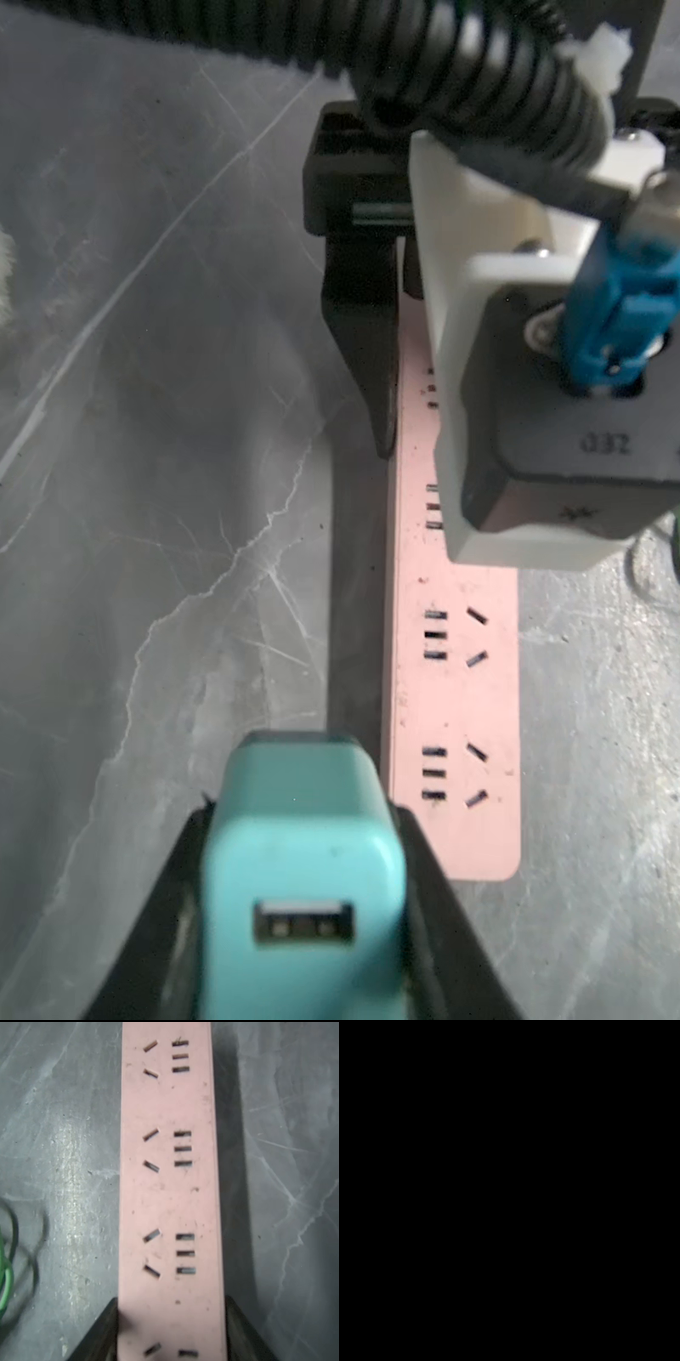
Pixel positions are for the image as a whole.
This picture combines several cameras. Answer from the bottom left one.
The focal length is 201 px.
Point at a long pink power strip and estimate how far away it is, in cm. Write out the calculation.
Pixel: (168, 1173)
Edge pixels: (119, 1197), (219, 1197)
Size in the image = 219 - 119 = 100 px
Physical size: about 4.2 cm
Depth = focal length * physical size / size in the image = 201 * 4.2 / 100 = 8.4 cm
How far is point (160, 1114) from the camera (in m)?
0.09
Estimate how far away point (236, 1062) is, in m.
0.12
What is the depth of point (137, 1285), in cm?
8.2
